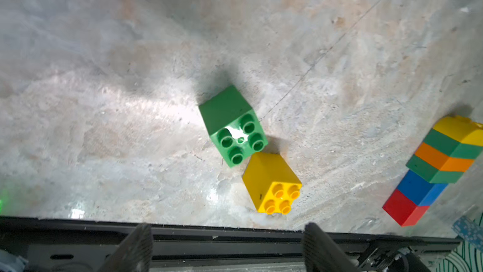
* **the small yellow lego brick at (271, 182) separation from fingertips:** 79 millimetres
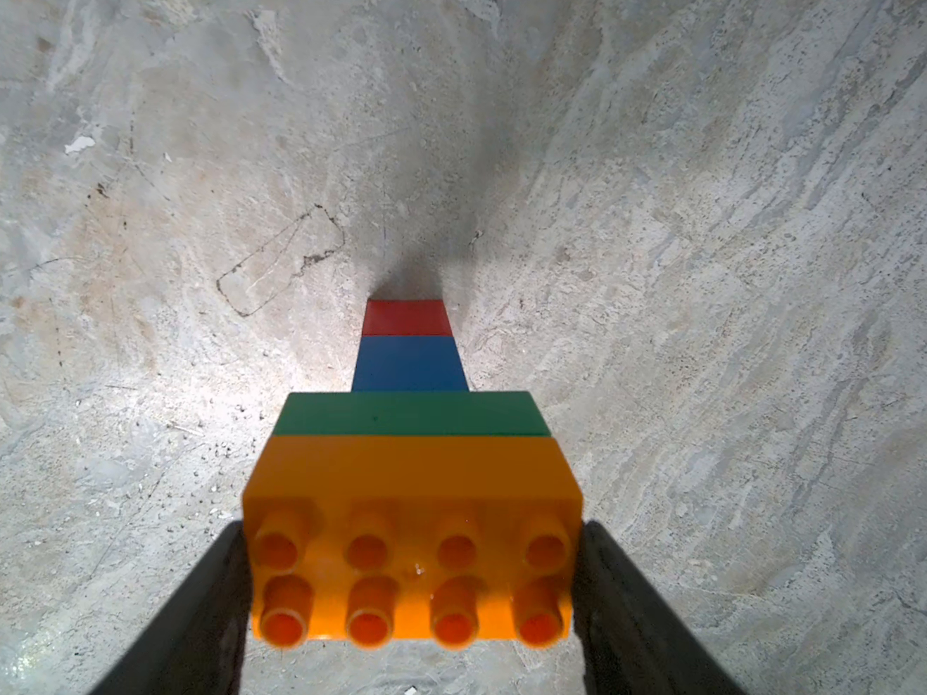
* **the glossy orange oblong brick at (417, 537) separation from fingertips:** 10 millimetres
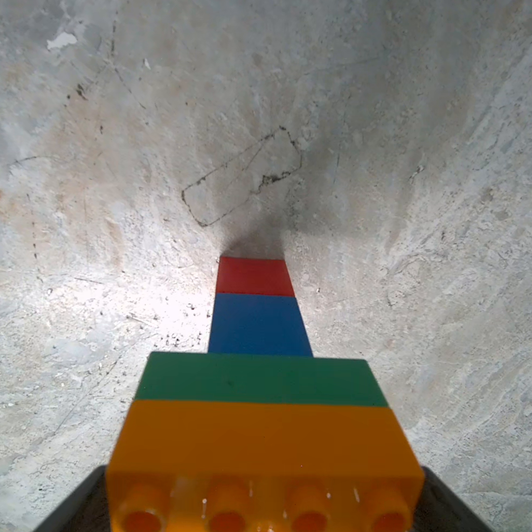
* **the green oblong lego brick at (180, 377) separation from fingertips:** 35 millimetres
